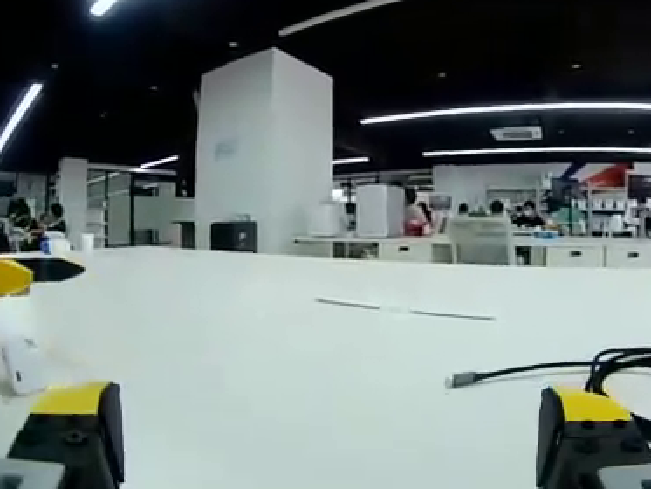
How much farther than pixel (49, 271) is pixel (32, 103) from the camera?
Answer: The depth offset of pixel (32, 103) relative to pixel (49, 271) is 3.34 m.
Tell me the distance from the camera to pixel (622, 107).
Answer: Along the camera's viewing axis, pixel (622, 107) is 3.54 m out.
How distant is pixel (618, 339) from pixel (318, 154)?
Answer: A straight line from pixel (318, 154) to pixel (618, 339) would be 3.66 m long.
